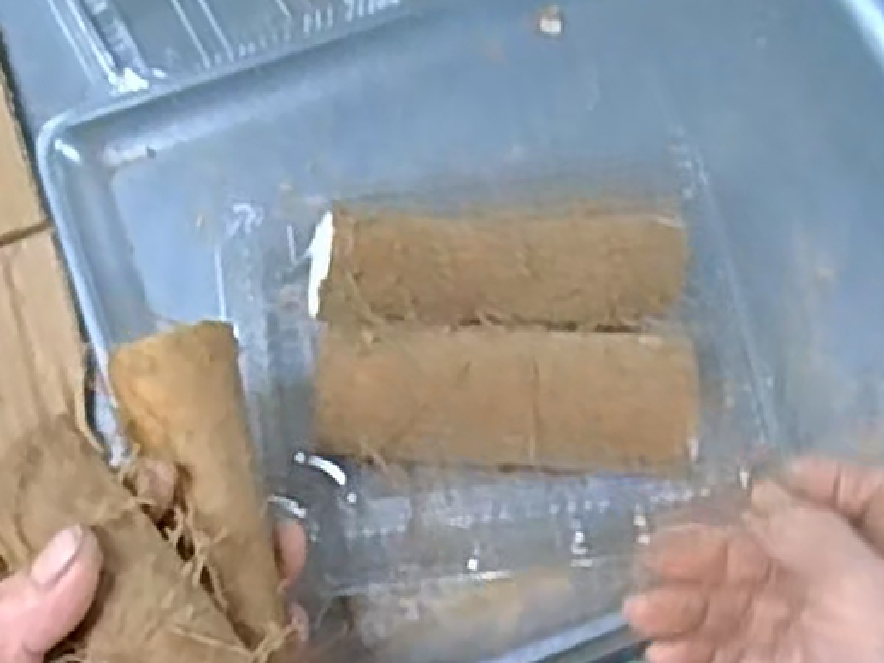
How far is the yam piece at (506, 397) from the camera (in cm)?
43.4
